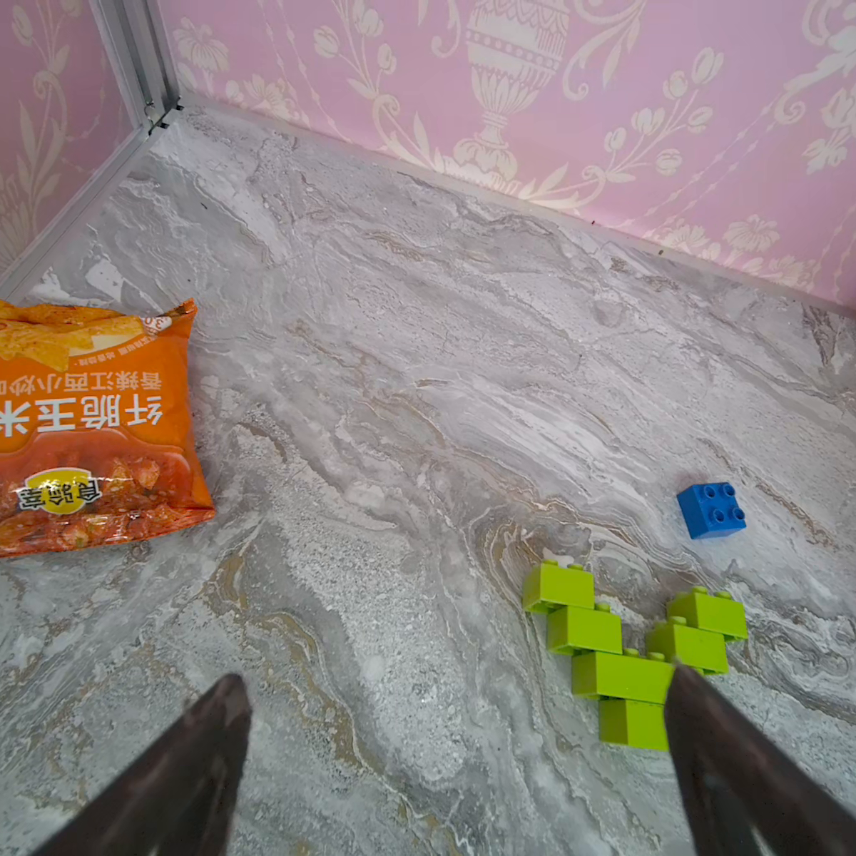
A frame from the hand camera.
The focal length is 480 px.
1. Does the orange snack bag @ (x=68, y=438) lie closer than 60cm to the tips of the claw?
yep
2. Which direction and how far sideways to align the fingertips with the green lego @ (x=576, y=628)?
6cm right
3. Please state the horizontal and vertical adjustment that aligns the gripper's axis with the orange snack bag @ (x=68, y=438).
20cm left, then 3cm down
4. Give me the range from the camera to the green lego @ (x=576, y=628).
26cm
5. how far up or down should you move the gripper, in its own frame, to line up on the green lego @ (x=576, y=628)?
12cm down
